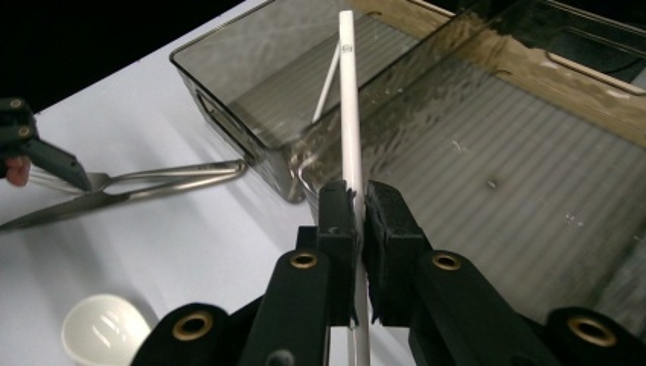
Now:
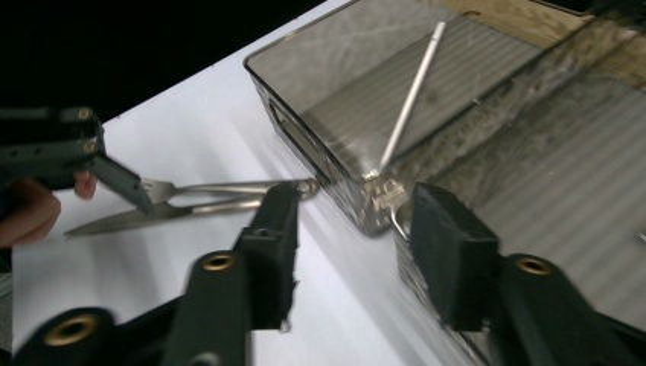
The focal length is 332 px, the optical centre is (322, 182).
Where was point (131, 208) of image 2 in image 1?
[67, 199]
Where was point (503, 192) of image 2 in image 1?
[397, 159]
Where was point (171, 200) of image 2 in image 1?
[106, 189]
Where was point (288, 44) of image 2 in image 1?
[211, 41]
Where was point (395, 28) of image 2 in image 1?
[308, 25]
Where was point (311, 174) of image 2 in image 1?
[240, 156]
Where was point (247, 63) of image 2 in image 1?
[173, 58]
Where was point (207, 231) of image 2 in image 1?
[146, 213]
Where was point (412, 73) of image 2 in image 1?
[325, 66]
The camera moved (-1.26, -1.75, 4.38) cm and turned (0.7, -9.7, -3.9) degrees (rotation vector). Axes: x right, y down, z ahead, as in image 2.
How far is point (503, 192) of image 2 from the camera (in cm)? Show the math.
Same point in image 1: (397, 159)
Lens distortion: small
With the camera's turn undone = (397, 159) rotated by (-0.7, 9.7, 3.9) degrees = (460, 169)
Shift in x = 460 - 503 = -43 px
Pixels from centre = 460 - 322 = 138 px
Depth = (focal length * move right - pixels from centre * move ahead) / shift = (332 * (-1.26) - 138 * 4.38) / (-43) = (-418.32 - 604.44) / (-43) = -1022.76 / (-43) = 23.8 cm
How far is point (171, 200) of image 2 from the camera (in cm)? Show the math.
Same point in image 1: (106, 189)
Lens distortion: small
With the camera's turn undone = (106, 189) rotated by (-0.7, 9.7, 3.9) degrees = (179, 181)
Shift in y = 181 - 200 = -19 px
Pixels from centre = 181 - 182 = -1 px
Depth = (focal length * move down - pixels from centre * move ahead) / shift = (332 * (-1.75) - (-1) * 4.38) / (-19) = (-581 - (-4.38)) / (-19) = -576.62 / (-19) = 30.3 cm
